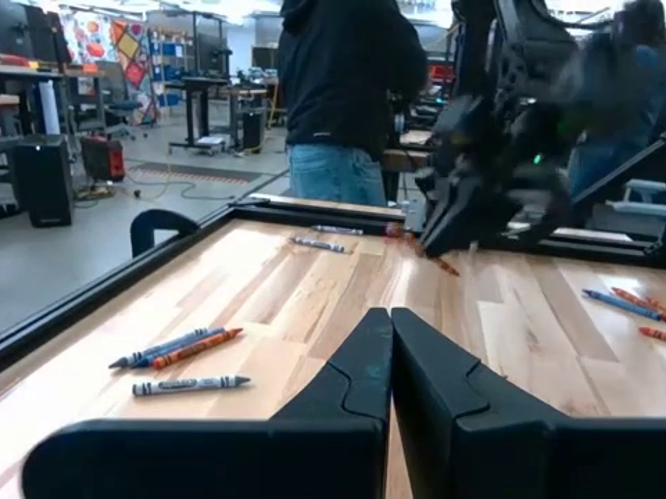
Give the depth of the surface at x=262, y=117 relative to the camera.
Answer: 562.1cm
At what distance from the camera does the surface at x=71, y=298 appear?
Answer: 47.8cm
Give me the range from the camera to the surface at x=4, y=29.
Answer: 391.4cm
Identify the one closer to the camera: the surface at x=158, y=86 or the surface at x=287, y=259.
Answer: the surface at x=287, y=259
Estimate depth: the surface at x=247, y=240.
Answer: 72.1cm
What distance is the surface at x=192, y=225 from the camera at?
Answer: 68.5cm
